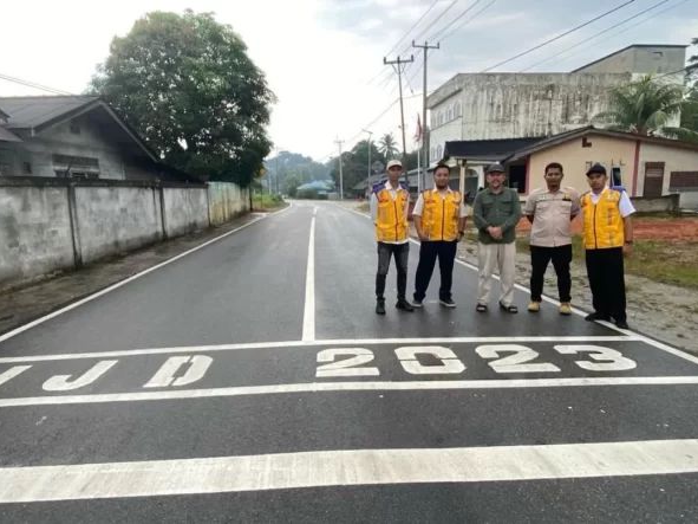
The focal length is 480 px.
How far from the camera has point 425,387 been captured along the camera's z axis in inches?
151

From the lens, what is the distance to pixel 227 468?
2763 mm

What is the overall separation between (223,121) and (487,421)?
968 inches

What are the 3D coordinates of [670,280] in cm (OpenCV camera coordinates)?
(553, 33, 826)

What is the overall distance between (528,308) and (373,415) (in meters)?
3.69

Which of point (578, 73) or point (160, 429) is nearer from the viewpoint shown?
point (160, 429)

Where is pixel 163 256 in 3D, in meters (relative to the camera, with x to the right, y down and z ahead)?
(-4.72, -0.15, 12.22)

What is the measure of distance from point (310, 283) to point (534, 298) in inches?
142

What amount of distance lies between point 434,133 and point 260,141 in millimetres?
28480

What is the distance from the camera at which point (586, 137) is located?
22.6 m

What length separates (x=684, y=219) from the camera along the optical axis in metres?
18.6

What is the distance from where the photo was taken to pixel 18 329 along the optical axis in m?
5.80

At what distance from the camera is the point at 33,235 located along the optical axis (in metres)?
8.64

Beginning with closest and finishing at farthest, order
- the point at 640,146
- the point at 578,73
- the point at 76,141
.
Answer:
the point at 76,141
the point at 640,146
the point at 578,73

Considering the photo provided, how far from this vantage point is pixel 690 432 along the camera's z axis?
123 inches

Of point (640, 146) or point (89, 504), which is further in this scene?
point (640, 146)

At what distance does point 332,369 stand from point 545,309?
347cm

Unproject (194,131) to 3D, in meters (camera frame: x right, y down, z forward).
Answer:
(-7.92, -6.65, 24.62)

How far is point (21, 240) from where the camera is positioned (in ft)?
27.3

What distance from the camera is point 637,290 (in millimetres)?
7572

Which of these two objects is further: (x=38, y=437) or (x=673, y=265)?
(x=673, y=265)

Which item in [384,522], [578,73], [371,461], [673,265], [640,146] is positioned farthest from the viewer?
[578,73]

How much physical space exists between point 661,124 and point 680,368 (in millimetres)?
27639
